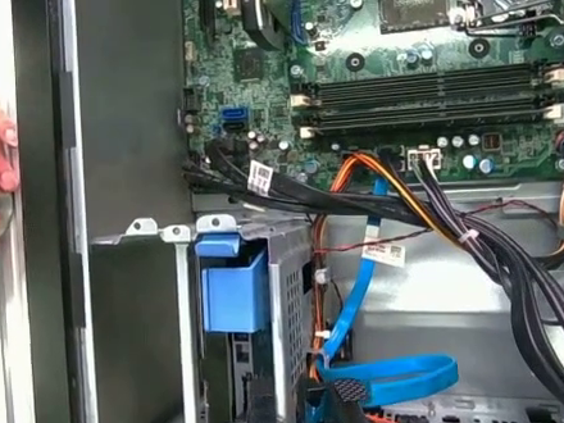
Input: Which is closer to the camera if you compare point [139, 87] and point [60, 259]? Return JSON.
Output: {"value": "point [60, 259]"}
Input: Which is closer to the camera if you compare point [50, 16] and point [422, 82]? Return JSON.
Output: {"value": "point [50, 16]"}
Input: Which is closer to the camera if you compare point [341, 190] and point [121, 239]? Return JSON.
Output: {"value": "point [121, 239]"}
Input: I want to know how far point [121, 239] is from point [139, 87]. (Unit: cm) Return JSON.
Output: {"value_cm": 10.3}
